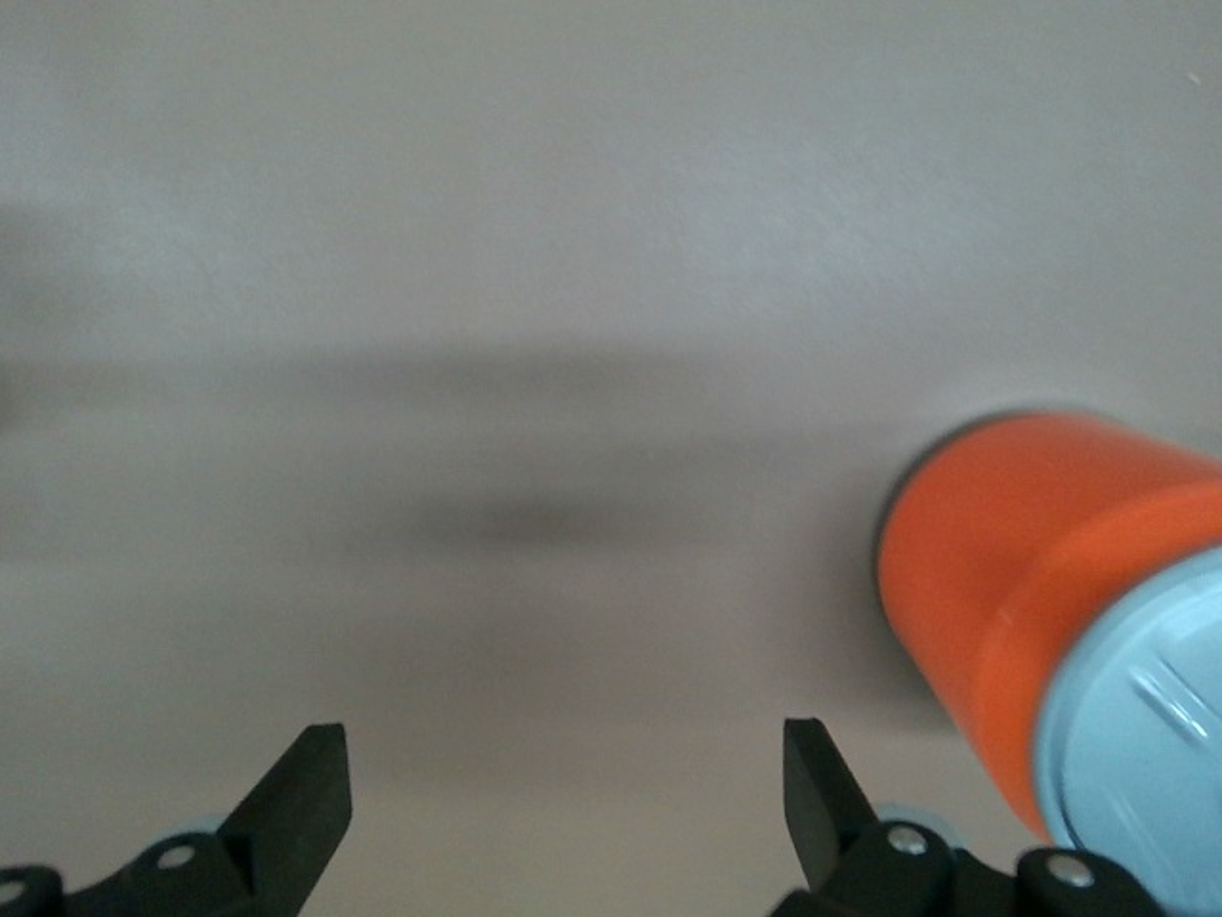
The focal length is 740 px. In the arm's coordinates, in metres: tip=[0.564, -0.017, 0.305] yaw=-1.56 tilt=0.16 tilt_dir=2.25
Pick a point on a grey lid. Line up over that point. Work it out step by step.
Grey lid: pixel (1146, 717)
Spot straight below the gripper: (653, 453)
Offset right in the image ~ 0.187 m
Offset up in the image ~ -0.053 m
Image right, in the arm's axes = (cos(yaw), sin(yaw)) = (cos(-1.56), sin(-1.56)) = (0.011, -1.000)
Image up, in the arm's axes = (-sin(yaw), cos(yaw)) = (1.000, 0.011)
Move = offset right * image right + offset up * image up = 0.187 * (0.011, -1.000) + (-0.053) * (1.000, 0.011) = (-0.051, -0.188) m
Goal = tip + move = (0.564, -0.017) + (-0.051, -0.188) = (0.513, -0.205) m
Distance to move = sqrt((-0.051)**2 + (-0.188)**2) = 0.195 m
Lined up to begin with (within 0.02 m)? 0.195 >= 0.02, so no
